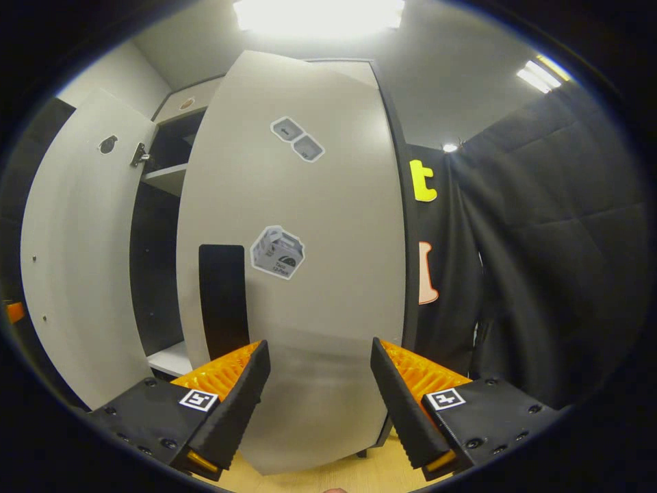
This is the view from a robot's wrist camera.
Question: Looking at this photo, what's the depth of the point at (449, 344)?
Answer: 85.0 cm

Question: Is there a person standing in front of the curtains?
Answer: No, nobody is there.

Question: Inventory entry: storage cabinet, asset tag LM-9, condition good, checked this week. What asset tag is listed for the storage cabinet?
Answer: LM-9

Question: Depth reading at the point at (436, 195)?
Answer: 103.7 cm

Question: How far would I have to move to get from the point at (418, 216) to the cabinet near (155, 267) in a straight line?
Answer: 106.6 cm

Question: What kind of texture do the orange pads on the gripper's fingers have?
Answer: The orange pads have a ridged texture.

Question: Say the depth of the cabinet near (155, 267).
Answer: 37.1 cm

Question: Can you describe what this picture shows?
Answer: A fisheye view from a two-fingered gripper shows a pale cabinet with one door open, a few stickers on its front, and dark curtains to the right.

